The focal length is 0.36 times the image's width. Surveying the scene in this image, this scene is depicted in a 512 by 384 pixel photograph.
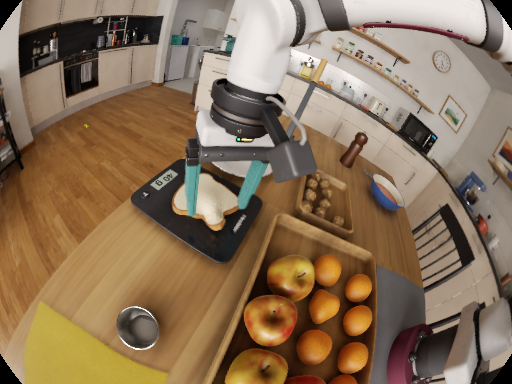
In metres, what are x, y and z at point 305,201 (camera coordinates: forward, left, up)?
(0.393, -0.110, -0.021)

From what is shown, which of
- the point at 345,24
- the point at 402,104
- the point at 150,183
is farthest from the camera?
the point at 402,104

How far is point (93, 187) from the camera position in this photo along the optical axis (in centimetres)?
103.2

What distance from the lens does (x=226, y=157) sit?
17.8 centimetres

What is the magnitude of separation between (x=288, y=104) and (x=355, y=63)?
1074mm

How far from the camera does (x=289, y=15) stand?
77 mm

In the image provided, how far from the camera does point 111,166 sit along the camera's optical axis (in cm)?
123.0

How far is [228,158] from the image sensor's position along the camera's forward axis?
0.591ft

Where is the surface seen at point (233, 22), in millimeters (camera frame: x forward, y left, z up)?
(1771, 317, 2388)

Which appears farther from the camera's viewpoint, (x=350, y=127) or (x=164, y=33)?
(x=164, y=33)

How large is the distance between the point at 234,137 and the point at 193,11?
17.507ft

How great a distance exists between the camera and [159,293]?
0.208 m

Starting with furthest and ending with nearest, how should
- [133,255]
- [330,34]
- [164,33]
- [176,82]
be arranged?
1. [176,82]
2. [164,33]
3. [330,34]
4. [133,255]

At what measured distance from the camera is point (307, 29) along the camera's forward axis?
0.091 meters

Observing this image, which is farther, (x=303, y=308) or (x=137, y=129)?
(x=137, y=129)

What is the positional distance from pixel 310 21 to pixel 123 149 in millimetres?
1897

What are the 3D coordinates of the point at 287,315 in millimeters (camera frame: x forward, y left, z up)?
(179, -37, -145)

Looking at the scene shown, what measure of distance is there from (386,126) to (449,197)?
1.059 meters

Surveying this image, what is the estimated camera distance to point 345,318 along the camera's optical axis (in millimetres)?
225

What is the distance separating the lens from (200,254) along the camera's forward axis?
27.4 centimetres

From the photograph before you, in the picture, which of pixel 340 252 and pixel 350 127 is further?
pixel 350 127

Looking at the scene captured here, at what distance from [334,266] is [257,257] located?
0.132 m

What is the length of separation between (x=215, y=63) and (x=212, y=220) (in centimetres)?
227.1
